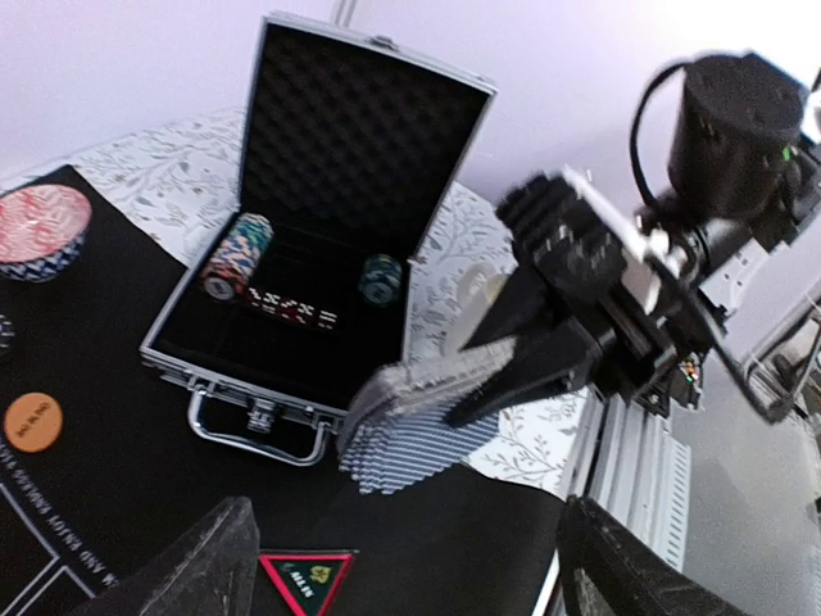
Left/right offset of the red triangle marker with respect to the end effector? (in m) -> Estimate: 0.066 m to the left.
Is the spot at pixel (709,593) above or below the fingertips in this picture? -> The spot at pixel (709,593) appears below the fingertips in the picture.
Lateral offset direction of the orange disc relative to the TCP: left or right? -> Left.
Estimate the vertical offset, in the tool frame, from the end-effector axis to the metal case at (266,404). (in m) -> Move 0.105 m down.
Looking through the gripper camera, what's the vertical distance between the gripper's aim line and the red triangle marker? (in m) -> 0.177 m down in the wrist view.
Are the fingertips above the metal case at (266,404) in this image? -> No.
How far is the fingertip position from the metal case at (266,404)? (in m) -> That's about 0.225 m.
